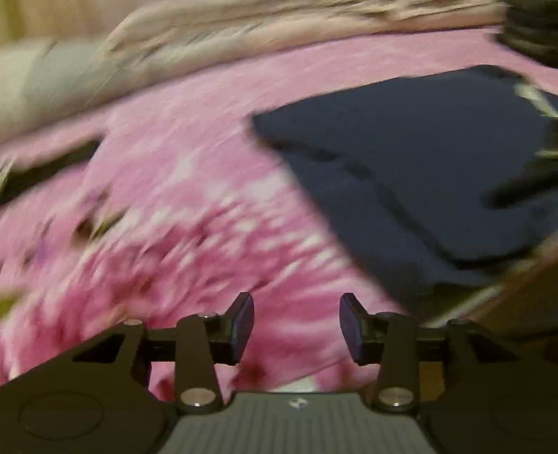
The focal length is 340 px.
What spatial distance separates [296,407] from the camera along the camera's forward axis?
2.38 inches

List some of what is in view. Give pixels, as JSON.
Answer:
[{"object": "pink bedspread", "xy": [196, 182]}]

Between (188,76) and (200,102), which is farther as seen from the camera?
(188,76)

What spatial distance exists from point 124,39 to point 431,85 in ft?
2.22

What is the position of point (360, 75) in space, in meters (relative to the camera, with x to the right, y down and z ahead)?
(0.134, -0.255, 0.524)

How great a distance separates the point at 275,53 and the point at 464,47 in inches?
17.81

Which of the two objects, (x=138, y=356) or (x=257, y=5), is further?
(x=257, y=5)

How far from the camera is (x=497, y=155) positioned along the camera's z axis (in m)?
0.28

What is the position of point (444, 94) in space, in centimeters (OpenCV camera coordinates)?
(21.5, -17.5, 38.7)

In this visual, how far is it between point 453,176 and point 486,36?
31.70 inches

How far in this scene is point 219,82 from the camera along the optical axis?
23.96 inches

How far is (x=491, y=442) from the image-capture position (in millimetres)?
42

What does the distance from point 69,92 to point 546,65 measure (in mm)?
1113

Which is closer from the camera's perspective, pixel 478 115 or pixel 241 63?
pixel 478 115

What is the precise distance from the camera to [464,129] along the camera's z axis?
0.32 metres

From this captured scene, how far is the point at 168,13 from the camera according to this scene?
672 mm

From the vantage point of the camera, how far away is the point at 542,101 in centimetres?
35.8

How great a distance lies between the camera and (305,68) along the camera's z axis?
1.948ft
